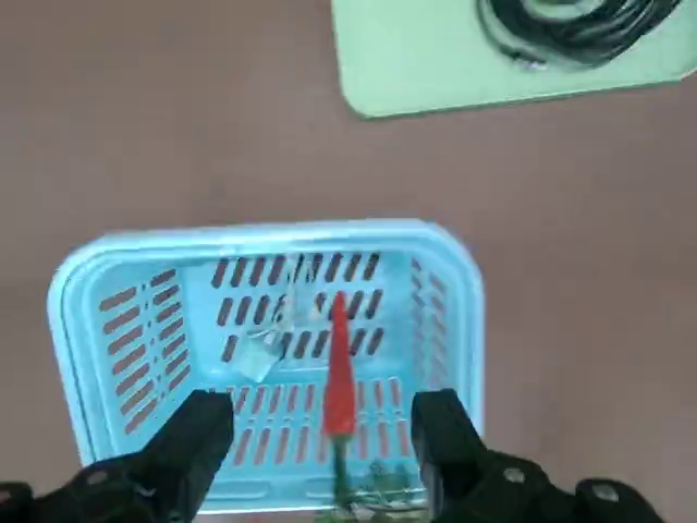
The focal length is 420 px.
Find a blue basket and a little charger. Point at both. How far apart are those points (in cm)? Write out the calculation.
Blue basket: at (271, 234), depth ≈ 29.8 cm
Little charger: at (260, 355), depth ≈ 47.8 cm
Gap in the image plane ≈ 13.2 cm
Depth gap = 47.8 − 29.8 = 18.0 cm
Total distance = √(gap in the image plane² + depth gap²) = √(13.2² + 18.0²) = 22.3 cm
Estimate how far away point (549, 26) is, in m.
0.421
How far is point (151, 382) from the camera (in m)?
0.411
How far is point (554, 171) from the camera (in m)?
0.462
